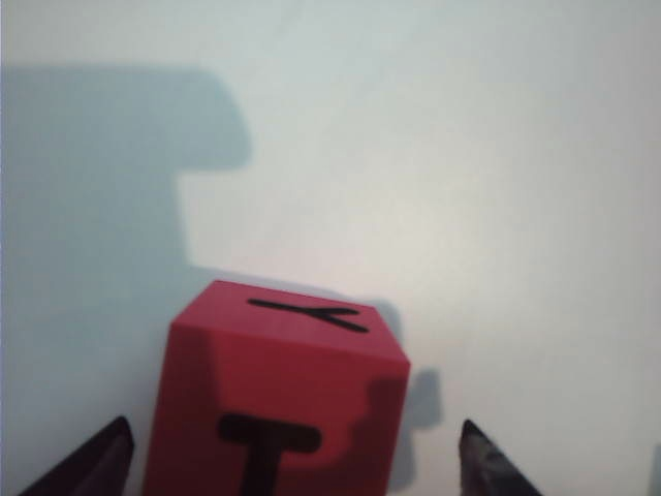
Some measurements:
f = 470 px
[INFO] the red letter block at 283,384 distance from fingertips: 1.1 cm
